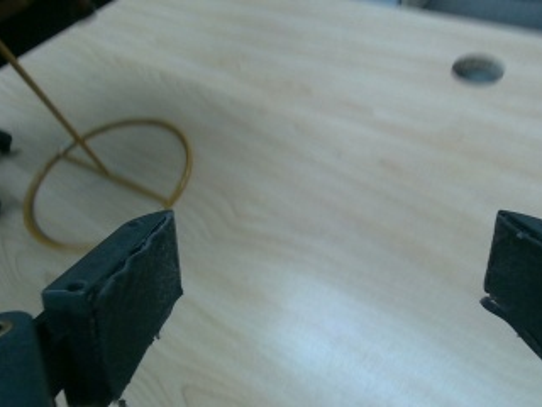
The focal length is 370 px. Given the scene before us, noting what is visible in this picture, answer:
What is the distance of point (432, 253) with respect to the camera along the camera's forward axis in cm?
26.2

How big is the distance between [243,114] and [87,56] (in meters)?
0.282

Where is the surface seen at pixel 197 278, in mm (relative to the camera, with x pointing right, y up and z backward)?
(-56, -58, -287)

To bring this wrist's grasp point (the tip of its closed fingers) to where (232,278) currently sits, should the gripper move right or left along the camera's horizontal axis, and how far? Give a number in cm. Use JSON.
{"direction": "left", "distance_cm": 4.6}

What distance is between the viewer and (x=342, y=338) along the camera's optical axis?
9.45 inches

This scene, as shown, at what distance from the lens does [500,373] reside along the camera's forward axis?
0.209 m

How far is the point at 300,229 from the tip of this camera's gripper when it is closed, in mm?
185

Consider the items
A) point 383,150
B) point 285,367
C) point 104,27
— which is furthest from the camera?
point 104,27

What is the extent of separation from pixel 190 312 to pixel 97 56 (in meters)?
0.416

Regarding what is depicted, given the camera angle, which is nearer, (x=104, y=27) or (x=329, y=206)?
(x=329, y=206)

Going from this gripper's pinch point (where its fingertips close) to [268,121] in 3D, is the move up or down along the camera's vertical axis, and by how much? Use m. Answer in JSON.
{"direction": "up", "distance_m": 0.093}

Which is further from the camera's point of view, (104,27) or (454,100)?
(104,27)

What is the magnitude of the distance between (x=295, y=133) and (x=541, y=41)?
0.293m

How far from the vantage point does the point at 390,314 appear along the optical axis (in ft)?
0.796

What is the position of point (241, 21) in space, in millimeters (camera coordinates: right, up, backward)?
(-40, 253, -515)

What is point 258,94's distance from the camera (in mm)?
409

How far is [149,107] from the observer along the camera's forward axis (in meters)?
0.429

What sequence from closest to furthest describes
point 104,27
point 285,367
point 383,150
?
point 285,367 → point 383,150 → point 104,27

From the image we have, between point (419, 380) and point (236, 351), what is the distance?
11.8cm

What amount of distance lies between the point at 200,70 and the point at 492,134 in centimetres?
33.3

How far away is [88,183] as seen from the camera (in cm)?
36.8

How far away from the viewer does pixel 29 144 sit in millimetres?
424

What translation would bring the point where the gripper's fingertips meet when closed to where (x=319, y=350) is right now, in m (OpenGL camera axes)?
(0.014, -0.088, -0.127)

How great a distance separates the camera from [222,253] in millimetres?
296

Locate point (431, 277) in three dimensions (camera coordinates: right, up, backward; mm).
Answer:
(114, -52, -252)

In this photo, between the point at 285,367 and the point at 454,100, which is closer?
the point at 285,367

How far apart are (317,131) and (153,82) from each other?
8.88 inches
